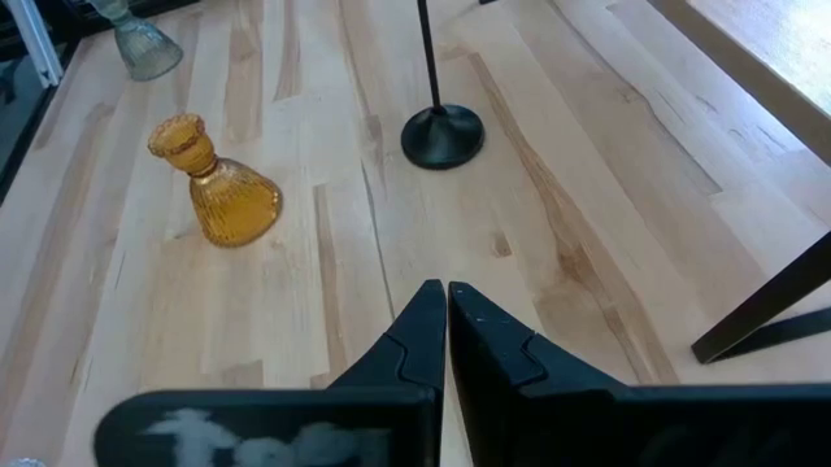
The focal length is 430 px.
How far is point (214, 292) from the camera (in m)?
0.309
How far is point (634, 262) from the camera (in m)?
0.261
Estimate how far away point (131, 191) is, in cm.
39.0
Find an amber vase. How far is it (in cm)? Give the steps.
Pixel: (235, 196)
Edges: (179, 115), (257, 236)
Span in pixels = sqrt((257 - 179)^2 + (236 - 115)^2) = 144 px
Real span ≈ 9.9 cm
Depth = focal length * real span / span in pixels = 430 * 9.9 / 144 = 29.6 cm
